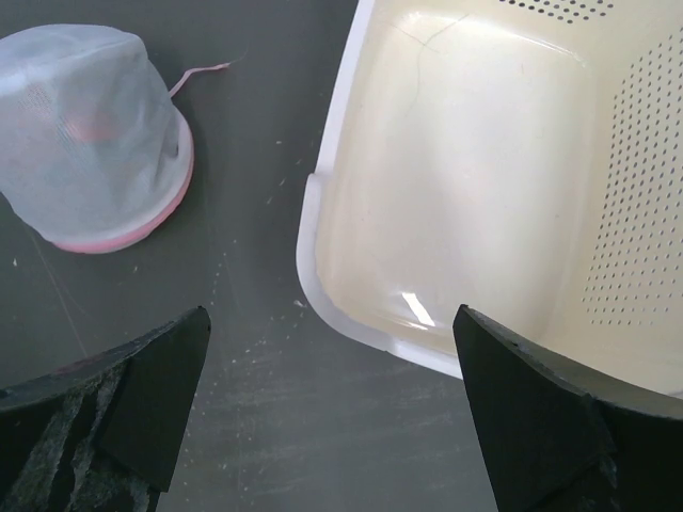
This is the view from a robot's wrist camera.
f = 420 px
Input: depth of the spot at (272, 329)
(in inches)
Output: approx. 15.8in
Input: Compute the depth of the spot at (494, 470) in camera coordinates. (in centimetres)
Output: approx. 11.3cm
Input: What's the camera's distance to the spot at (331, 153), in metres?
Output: approx. 0.261m
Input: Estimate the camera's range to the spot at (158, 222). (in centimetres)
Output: approx. 36.1cm
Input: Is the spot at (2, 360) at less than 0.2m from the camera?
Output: no
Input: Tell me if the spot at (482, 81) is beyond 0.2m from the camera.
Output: yes
